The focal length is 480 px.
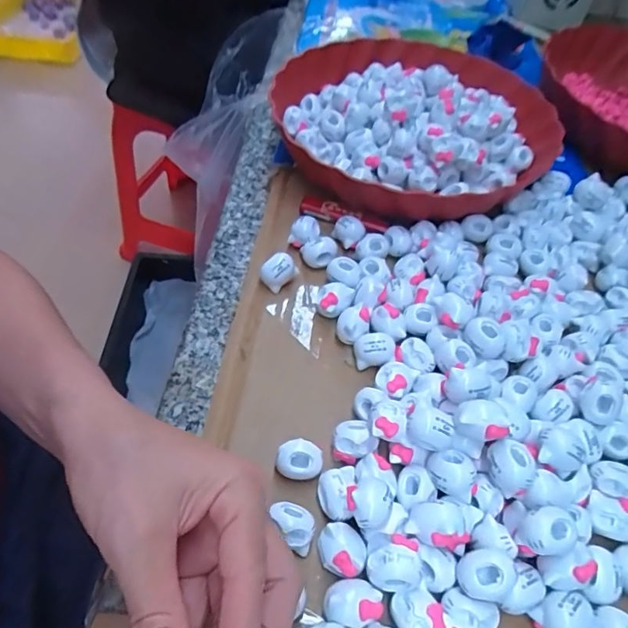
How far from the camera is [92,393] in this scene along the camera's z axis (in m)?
0.211

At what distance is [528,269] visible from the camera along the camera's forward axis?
36.6 cm

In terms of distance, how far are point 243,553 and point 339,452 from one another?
0.102 m

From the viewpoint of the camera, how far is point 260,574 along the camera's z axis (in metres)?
0.171

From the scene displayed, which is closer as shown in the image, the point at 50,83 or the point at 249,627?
the point at 249,627

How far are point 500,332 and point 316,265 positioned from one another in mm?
137

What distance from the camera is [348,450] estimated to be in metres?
0.262

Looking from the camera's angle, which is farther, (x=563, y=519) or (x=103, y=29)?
(x=103, y=29)

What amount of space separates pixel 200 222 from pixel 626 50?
548 millimetres

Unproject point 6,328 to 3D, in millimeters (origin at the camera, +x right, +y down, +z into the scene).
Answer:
(-172, 9, 260)

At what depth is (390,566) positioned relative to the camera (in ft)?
0.704

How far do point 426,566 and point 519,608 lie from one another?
0.152 ft

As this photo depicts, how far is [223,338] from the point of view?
323mm

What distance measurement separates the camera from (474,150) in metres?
0.369

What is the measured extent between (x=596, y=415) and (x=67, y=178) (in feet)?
6.642

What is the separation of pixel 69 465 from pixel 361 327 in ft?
0.617

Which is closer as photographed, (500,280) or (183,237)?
(500,280)

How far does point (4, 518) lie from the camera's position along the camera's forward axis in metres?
0.335

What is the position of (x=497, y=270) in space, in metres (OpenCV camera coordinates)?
(0.134, -0.031, 0.356)

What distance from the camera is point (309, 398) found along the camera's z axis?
0.953 ft

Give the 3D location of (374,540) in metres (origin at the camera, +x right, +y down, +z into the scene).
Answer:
(0.030, 0.113, 0.233)

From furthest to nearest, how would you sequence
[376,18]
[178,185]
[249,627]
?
[178,185]
[376,18]
[249,627]

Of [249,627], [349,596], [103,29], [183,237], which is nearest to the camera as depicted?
[249,627]
